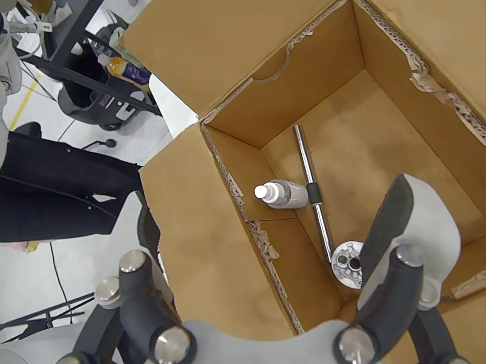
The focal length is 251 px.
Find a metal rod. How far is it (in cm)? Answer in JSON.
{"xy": [309, 176], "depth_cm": 39.7}
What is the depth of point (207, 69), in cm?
29.5
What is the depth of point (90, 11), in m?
0.556
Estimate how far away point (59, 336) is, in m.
0.387
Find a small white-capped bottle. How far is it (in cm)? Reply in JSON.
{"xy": [284, 195], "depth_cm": 32.0}
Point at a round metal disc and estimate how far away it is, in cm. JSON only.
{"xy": [347, 260], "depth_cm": 32.0}
